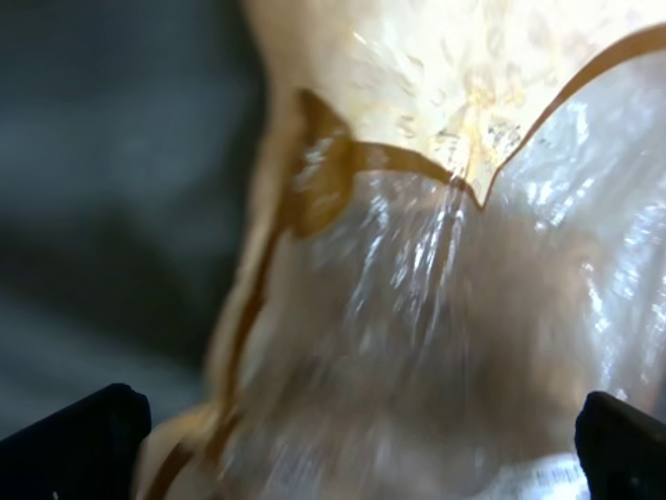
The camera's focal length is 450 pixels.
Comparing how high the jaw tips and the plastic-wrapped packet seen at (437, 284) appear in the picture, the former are lower.
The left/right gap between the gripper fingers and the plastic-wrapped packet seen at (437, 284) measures 2 centimeters right.
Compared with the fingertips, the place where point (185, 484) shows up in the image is lower.
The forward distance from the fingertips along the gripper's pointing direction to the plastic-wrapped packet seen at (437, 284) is 3 centimeters.
